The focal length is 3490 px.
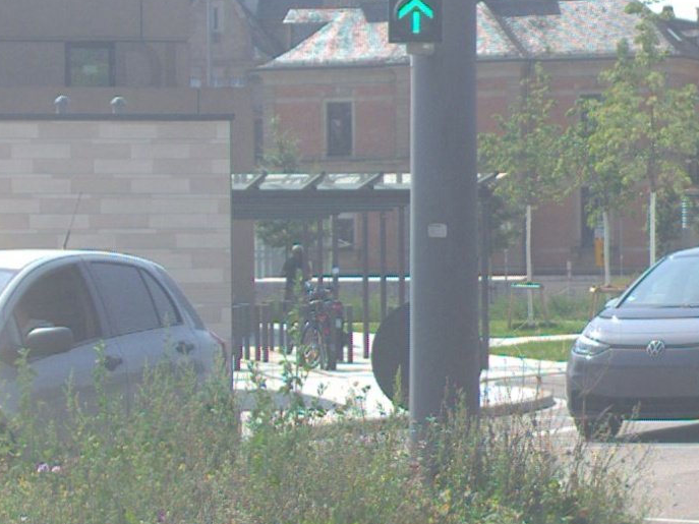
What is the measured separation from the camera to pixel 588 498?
1708cm

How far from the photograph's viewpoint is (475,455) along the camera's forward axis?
14.9 meters

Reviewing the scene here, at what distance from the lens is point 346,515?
1366 cm

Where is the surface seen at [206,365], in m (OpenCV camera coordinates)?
(-0.65, 0.46, 15.83)

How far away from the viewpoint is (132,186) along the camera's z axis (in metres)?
35.3

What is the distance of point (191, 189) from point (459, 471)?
20.0 meters

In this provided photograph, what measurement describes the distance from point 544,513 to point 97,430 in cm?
241

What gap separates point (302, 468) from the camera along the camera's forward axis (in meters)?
14.0

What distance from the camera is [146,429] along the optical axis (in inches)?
542

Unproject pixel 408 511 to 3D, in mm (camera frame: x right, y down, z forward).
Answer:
(240, 1003, 14093)

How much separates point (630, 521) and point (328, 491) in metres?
3.26

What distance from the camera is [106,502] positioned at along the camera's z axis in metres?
13.2

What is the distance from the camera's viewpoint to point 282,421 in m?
14.3

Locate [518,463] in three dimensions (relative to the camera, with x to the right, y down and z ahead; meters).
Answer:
(0.83, 0.98, 16.99)

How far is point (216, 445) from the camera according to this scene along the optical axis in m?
14.5
